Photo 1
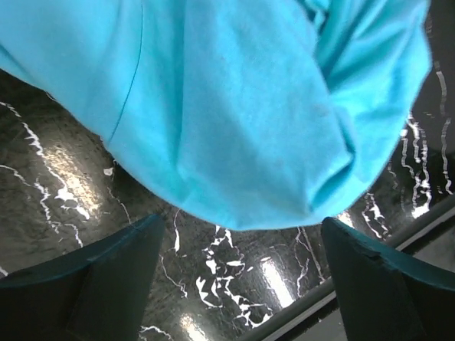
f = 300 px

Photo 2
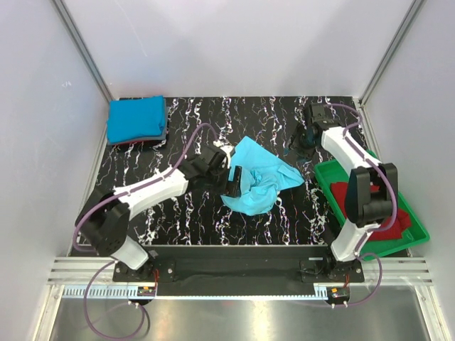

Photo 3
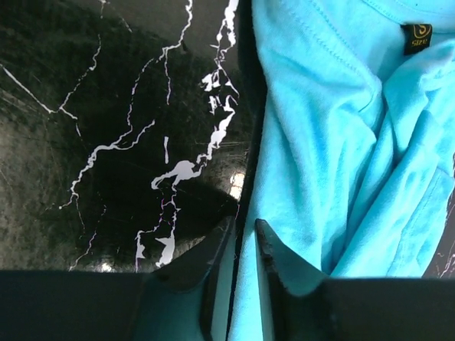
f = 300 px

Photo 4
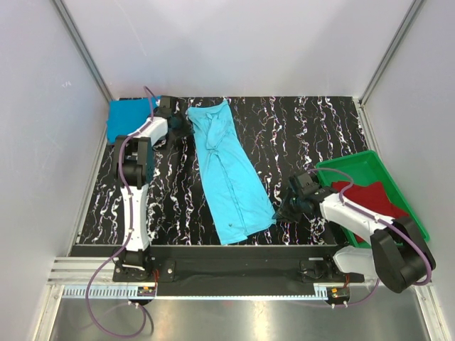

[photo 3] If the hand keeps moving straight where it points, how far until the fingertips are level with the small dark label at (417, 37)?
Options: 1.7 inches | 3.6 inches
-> 3.6 inches
